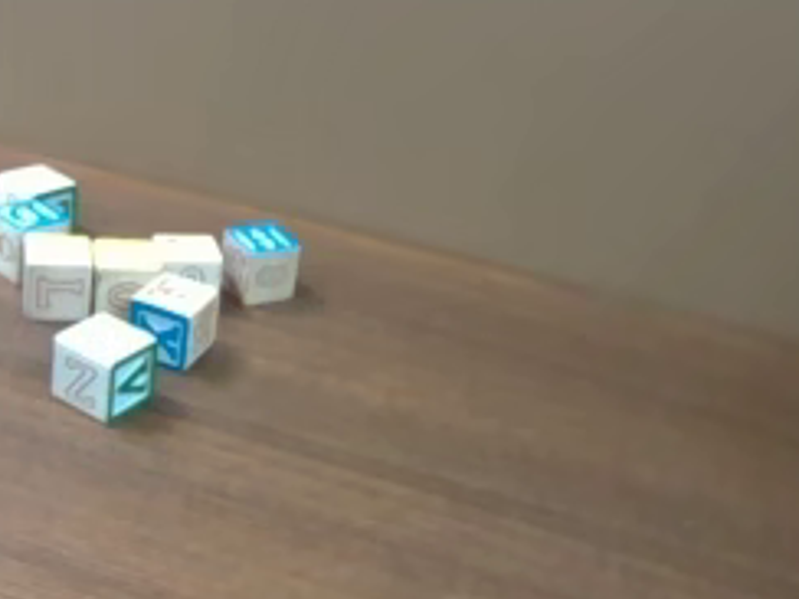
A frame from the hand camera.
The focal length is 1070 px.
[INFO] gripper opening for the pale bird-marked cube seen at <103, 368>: 40 mm
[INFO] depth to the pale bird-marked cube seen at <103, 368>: 419 mm
